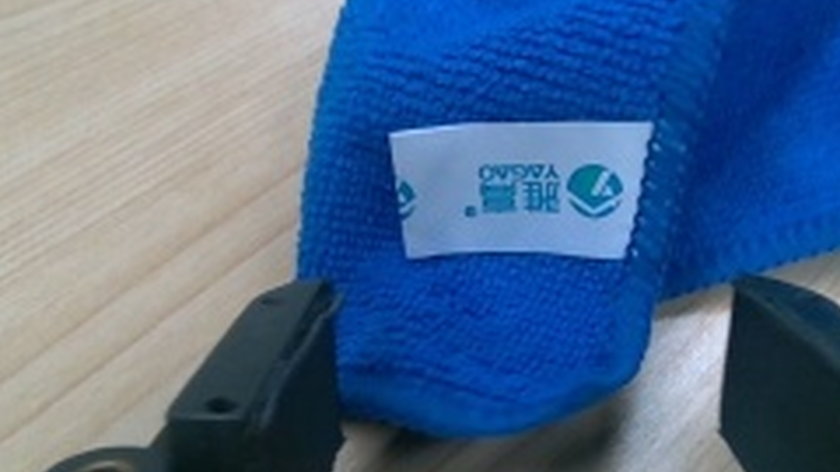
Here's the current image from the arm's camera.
[request] Please tell me how long the white tag is. I need it in mm.
[reply] 38 mm.
[request] How wide is the white tag, for grasping purposes in mm?
[reply] 20 mm.
